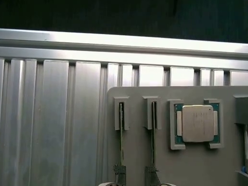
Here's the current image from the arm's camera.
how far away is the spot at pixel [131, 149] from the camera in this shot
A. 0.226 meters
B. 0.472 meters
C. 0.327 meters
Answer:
A
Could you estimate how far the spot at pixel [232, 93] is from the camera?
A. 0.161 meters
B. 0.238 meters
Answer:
B
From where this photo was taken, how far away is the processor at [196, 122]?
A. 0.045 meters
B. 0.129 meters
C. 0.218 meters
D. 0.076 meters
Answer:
C
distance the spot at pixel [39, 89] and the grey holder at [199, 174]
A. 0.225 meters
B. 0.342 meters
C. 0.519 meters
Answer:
A
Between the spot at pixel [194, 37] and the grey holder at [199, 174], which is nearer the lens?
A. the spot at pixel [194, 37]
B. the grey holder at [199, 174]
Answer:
B
